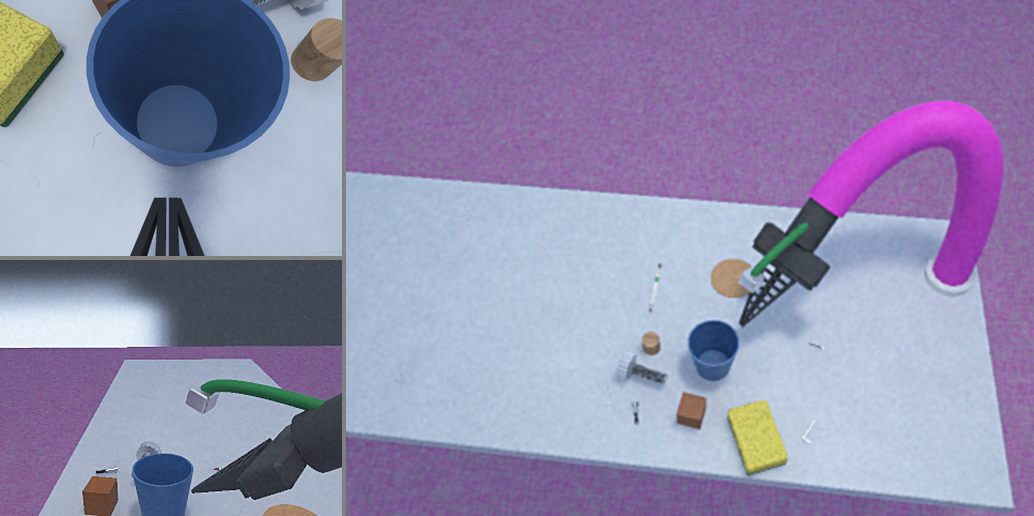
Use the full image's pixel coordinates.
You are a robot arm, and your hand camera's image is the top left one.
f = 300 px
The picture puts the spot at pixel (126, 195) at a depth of 19 centimetres.
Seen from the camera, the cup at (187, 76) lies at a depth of 21 centimetres.
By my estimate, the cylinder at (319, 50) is 20 centimetres from the camera.
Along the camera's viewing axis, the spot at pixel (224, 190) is 20 centimetres out.
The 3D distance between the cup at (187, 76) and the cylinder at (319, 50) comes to 9 centimetres.
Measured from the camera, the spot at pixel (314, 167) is 21 centimetres away.
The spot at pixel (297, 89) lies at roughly 22 centimetres from the camera.
